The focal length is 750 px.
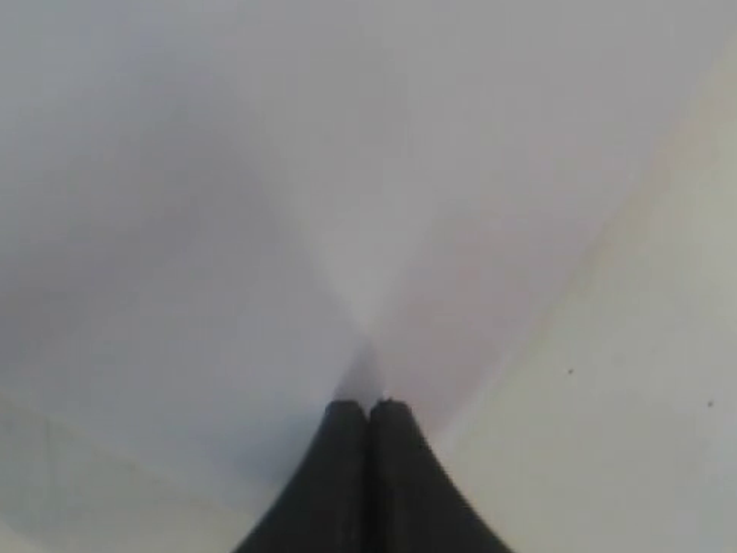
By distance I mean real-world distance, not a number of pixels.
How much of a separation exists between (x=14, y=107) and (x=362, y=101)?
47 millimetres

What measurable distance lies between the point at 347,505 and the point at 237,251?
39 mm

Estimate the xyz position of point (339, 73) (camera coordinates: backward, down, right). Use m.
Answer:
(-0.108, -0.030, -0.004)

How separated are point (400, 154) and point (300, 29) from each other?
0.080ft

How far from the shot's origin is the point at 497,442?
14.1 cm

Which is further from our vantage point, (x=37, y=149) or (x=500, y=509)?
(x=500, y=509)

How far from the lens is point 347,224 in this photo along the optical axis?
11.4cm

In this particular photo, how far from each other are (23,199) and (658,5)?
4.39 inches

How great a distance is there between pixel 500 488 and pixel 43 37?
4.32 inches

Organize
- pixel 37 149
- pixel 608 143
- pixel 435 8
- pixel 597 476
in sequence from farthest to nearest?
pixel 597 476 > pixel 608 143 > pixel 435 8 > pixel 37 149

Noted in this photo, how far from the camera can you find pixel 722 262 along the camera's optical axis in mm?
162

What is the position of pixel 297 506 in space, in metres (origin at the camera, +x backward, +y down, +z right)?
(-0.085, 0.026, -0.008)

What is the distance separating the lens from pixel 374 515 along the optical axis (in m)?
0.094

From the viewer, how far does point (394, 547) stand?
3.04 inches

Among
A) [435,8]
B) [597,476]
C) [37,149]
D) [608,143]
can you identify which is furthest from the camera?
[597,476]

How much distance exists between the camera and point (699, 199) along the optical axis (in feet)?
0.505

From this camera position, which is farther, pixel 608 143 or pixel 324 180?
pixel 608 143

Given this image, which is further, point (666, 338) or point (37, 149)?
point (666, 338)

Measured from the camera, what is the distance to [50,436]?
0.326 ft

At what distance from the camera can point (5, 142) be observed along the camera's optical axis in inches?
3.52

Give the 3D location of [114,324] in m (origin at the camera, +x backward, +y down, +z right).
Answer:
(-0.100, 0.006, -0.034)

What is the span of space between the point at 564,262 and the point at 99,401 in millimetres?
83

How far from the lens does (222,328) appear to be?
108 millimetres
